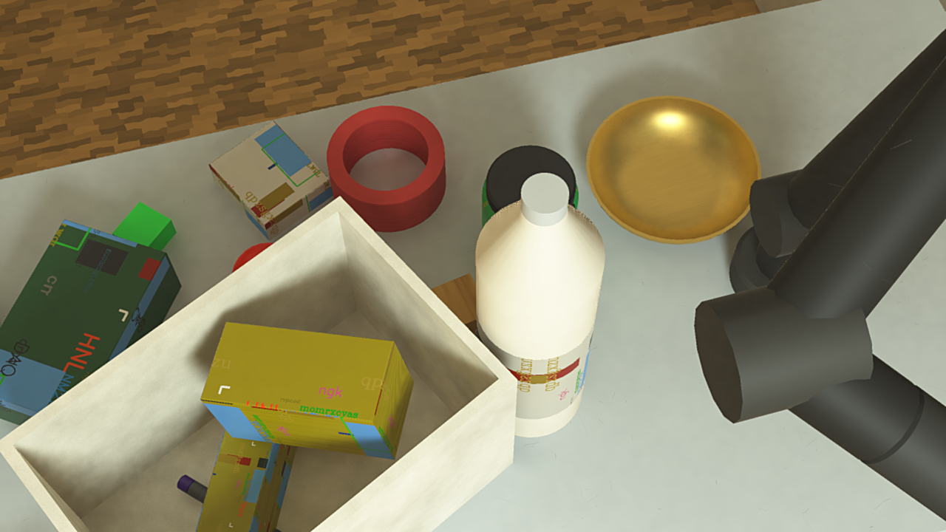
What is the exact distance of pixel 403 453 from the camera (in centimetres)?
104.9

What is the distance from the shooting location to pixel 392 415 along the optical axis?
918 mm

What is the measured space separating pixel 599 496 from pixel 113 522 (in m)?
0.39

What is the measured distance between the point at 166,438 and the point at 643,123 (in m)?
0.51

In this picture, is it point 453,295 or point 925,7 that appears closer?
point 453,295

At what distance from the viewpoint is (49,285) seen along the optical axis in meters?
1.06

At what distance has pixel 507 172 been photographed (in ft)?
3.45

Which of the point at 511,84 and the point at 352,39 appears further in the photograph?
the point at 352,39

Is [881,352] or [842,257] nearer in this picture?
[842,257]

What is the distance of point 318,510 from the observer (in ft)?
3.37

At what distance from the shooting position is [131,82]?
89.59 inches

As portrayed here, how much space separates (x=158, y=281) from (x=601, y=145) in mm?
407

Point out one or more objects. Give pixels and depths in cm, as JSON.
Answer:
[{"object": "box", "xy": [309, 389], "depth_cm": 89.6}, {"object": "bottle", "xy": [540, 300], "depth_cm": 84.8}]

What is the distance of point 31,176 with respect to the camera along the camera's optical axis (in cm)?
118.2

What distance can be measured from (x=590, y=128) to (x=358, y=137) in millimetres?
217

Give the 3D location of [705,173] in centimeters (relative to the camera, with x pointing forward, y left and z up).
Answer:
(117.4, -21.2, 8.5)

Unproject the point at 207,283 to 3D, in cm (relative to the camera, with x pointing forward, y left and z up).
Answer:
(112.8, 23.3, -1.5)

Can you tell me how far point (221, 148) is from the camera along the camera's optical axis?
119.6 centimetres
